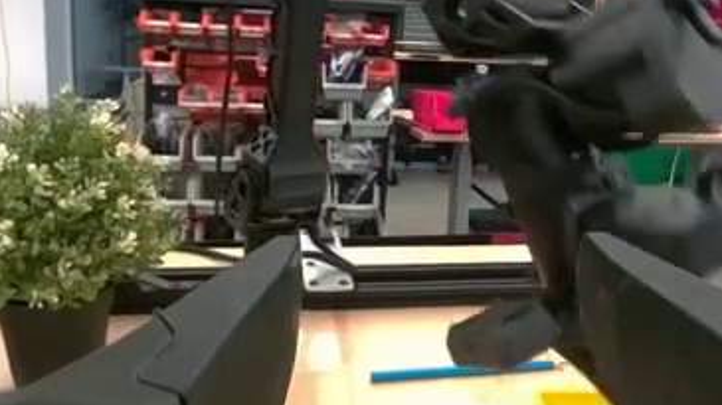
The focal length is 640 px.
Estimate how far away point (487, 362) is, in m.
0.311
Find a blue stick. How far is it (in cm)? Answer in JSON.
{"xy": [420, 376], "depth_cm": 52.6}
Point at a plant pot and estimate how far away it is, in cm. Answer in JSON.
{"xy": [54, 336], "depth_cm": 45.7}
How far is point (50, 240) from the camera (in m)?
0.417
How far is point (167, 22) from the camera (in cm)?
236.7
